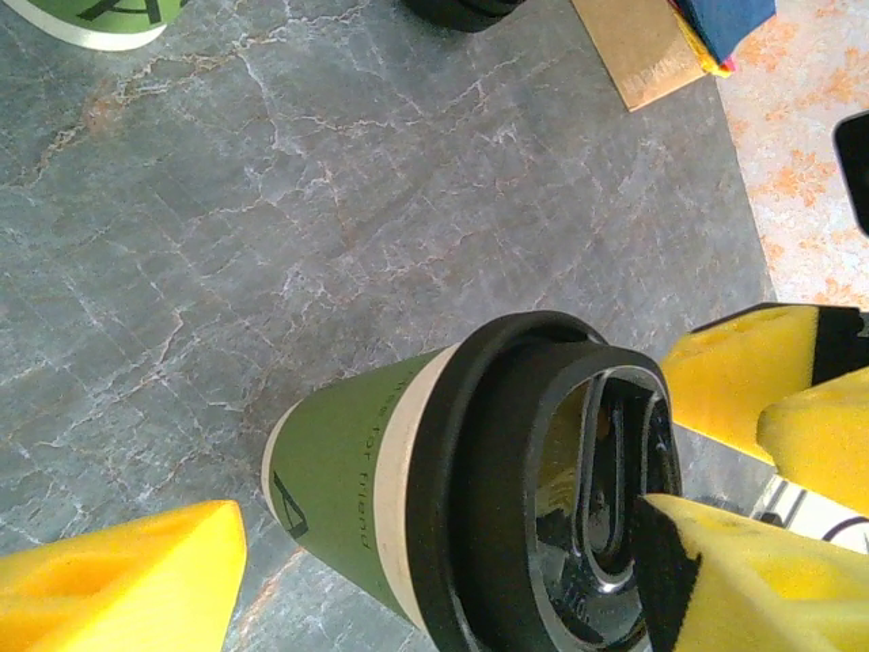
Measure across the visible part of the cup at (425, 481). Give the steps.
True size: about 13.2 cm
Edges: (264, 481), (679, 481)
Apparent size = 679 - 264 = 415 px
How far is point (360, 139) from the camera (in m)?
0.246
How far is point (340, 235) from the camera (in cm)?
23.2
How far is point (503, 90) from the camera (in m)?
0.316
